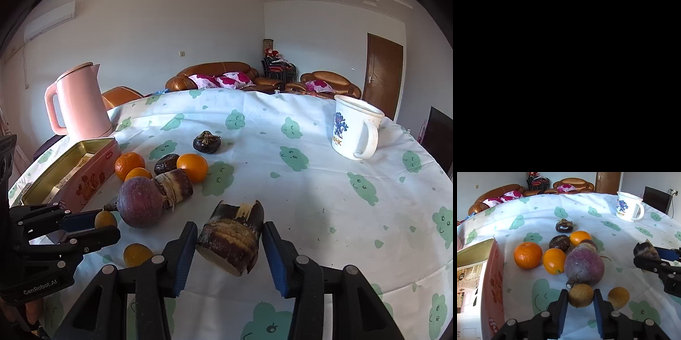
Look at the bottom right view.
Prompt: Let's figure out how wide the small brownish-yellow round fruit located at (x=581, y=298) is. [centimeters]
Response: 2.5cm

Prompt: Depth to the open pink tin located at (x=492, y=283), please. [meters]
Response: 0.111m

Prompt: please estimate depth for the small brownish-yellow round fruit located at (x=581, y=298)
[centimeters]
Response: 10.6cm

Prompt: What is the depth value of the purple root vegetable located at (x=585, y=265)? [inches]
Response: 5.0in

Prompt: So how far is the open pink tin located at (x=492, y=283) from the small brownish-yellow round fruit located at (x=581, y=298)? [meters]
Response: 0.112m

